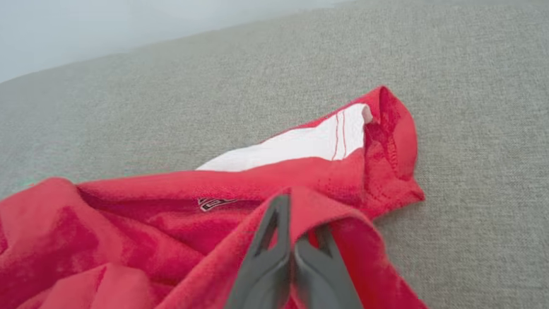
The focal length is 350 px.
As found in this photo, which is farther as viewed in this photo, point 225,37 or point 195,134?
point 225,37

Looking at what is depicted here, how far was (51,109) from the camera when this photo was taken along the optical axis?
389mm

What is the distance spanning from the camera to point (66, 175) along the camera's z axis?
0.291m

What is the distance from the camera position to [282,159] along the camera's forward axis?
0.594ft

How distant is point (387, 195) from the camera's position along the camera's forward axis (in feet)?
0.506

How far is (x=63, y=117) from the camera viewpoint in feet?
1.198

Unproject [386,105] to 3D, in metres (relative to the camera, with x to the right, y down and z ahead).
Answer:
(0.063, -0.027, 0.193)

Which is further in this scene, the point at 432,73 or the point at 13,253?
the point at 432,73

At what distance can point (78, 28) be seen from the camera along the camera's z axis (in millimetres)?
637

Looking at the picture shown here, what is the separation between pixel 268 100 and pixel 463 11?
157 millimetres

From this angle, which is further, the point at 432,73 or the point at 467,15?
the point at 467,15

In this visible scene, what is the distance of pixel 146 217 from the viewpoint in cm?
19.9

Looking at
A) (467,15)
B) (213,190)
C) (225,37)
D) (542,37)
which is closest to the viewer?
(213,190)

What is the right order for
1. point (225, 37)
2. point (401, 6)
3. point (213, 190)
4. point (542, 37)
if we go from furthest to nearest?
1. point (225, 37)
2. point (401, 6)
3. point (542, 37)
4. point (213, 190)

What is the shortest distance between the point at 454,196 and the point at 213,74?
0.747 ft

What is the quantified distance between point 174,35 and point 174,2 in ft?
0.182

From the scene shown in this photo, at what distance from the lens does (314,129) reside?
18.9 centimetres

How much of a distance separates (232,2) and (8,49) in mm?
476

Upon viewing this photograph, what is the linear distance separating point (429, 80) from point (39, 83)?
1.521 ft

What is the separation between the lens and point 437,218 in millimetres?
159

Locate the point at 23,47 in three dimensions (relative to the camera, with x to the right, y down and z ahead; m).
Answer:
(-0.465, -0.198, 0.696)

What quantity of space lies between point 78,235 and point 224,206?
79mm

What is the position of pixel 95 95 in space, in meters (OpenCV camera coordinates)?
(-0.179, -0.058, 0.371)
